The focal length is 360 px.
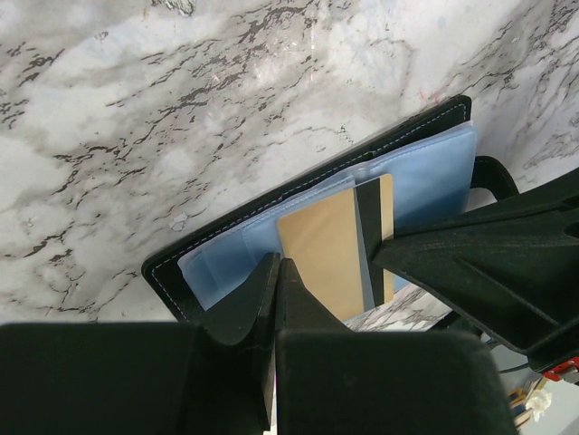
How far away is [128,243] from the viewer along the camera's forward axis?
0.397 feet

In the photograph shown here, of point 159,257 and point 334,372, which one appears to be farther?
point 159,257

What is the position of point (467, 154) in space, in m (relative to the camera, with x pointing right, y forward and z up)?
(0.079, 0.159, 0.030)

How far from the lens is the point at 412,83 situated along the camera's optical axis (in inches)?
5.74

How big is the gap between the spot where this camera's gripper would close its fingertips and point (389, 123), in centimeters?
7.7

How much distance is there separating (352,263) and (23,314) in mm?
132

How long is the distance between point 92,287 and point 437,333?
123 millimetres

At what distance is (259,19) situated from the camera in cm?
10.4

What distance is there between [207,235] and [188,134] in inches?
1.51

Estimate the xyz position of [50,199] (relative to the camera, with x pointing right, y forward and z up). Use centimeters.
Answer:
(-7.0, 10.2, 0.6)

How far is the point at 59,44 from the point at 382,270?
0.525 ft

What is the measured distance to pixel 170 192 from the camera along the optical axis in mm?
119

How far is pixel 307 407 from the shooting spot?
0.029 meters

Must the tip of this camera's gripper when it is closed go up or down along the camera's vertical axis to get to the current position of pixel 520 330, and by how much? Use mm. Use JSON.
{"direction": "down", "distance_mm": 31}

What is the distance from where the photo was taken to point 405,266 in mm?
171

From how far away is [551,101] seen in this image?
0.669 feet

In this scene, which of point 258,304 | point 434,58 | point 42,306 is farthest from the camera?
point 434,58

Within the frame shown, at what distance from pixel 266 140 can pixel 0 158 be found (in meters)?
0.076

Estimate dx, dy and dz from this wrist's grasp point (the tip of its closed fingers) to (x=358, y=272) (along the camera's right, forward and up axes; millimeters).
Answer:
(40, 29, -7)

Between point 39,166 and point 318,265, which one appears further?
point 318,265

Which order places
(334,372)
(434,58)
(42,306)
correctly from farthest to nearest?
1. (434,58)
2. (42,306)
3. (334,372)

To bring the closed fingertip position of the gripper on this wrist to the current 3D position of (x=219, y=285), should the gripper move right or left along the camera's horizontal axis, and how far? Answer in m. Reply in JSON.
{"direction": "left", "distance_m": 0.023}

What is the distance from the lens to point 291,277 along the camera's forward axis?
11.5 centimetres

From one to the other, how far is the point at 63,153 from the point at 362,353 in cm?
10.1

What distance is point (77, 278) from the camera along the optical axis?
0.119 m

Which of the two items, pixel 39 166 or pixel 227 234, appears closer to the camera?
pixel 39 166

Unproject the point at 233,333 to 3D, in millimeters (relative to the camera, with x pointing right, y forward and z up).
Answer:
(-12, 70, -22)
